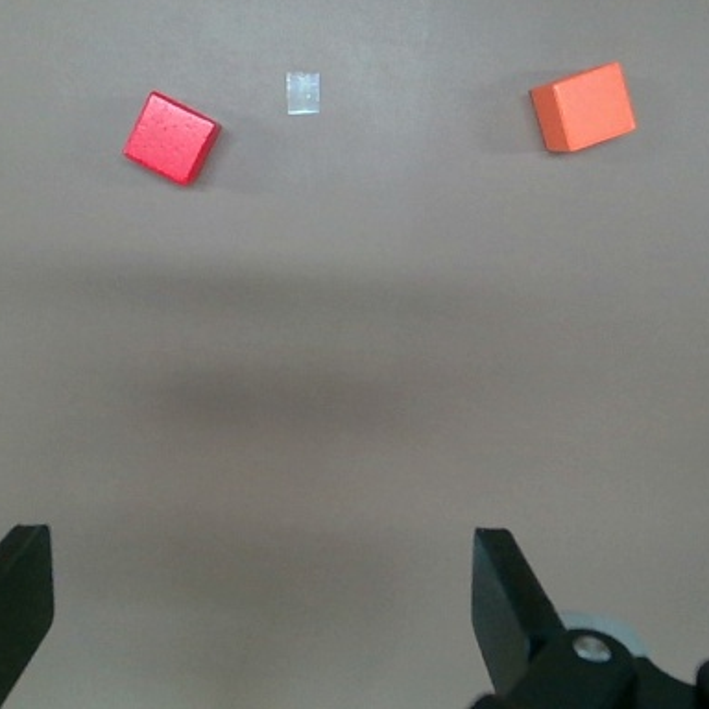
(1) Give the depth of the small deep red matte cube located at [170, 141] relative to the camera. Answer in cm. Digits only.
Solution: 49.4
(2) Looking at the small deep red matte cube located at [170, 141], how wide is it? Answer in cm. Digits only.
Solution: 5.1
